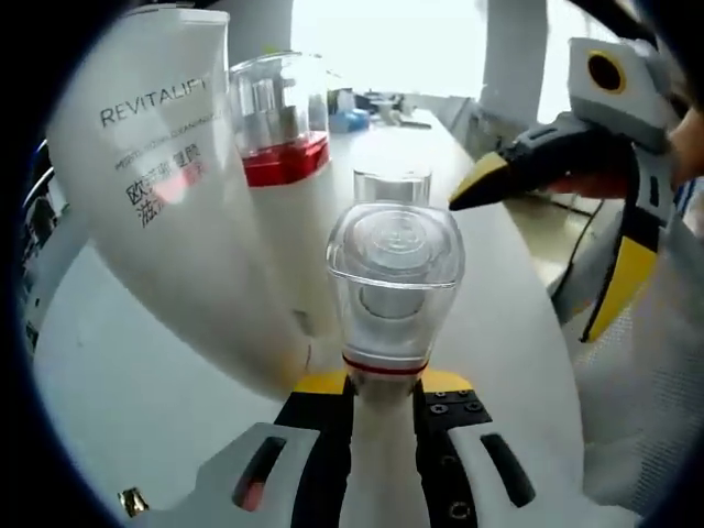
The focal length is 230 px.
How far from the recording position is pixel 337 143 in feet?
1.74

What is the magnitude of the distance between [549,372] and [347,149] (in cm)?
54.3

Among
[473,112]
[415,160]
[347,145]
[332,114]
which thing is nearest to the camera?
[415,160]

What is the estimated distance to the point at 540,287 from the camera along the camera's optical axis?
0.19 m

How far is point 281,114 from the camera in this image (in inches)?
2.51

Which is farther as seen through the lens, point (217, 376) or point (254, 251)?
point (217, 376)

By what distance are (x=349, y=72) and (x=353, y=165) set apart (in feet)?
6.21

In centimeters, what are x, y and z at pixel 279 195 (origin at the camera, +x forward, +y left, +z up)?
(7.4, 3.3, 2.6)

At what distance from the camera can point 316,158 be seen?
0.08 m

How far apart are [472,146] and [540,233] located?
2.966ft

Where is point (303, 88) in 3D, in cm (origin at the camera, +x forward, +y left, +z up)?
(6.6, 2.8, 7.0)

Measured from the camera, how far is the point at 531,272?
8.27 inches

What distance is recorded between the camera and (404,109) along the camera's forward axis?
1.05 metres

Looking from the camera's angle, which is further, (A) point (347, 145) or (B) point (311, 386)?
(A) point (347, 145)

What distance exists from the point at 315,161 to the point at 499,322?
0.18m

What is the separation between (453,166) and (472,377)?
407 mm

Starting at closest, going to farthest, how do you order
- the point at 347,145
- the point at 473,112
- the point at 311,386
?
the point at 311,386
the point at 347,145
the point at 473,112

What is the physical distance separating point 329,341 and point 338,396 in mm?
73

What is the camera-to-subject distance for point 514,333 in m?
0.16

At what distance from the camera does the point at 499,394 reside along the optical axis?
12.7 centimetres

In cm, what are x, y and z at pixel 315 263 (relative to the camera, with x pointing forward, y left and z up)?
(10.3, 2.7, 0.3)

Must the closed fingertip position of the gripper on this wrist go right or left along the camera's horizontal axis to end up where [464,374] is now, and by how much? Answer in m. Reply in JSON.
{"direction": "right", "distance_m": 0.065}

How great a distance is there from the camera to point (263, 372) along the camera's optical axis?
74 millimetres

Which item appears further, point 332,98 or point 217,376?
point 332,98

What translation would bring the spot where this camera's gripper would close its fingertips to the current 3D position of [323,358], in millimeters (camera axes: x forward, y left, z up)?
(24, 32, -9)

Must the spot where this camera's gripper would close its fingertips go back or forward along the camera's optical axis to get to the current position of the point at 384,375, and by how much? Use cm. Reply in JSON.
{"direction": "back", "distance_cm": 5.1}

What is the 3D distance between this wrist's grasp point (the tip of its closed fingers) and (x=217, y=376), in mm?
117
